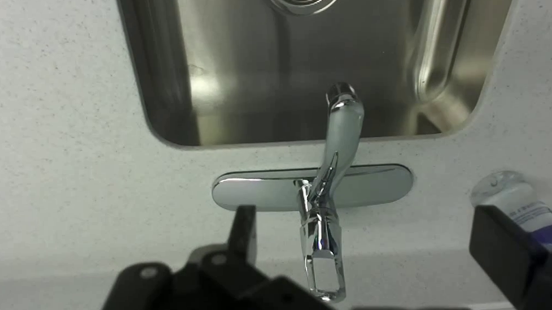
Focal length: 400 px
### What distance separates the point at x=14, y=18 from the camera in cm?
It's roughly 37.2 centimetres from the lens.

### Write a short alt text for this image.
A view from above of a kitchen-style basin and its fittings, with dark gripper parts at the bottom edge.

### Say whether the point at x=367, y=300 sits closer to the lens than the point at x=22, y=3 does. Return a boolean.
false

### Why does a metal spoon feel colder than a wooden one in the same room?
Metal conducts heat away from your hand faster than wood does, so it feels colder even at the same temperature.

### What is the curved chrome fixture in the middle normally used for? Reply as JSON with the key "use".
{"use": "controlling and delivering running water"}

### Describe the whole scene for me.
The camera looks down on a pale speckled countertop with a stainless steel sink set into it and a chrome faucet mounted beside it. A clear container with a label lies at the right edge. Black gripper parts reach into the view from the bottom and the right.

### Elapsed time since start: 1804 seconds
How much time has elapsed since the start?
1804 seconds have elapsed since the start.

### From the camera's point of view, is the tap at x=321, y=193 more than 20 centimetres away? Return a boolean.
true

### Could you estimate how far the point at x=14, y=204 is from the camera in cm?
50.0 centimetres.

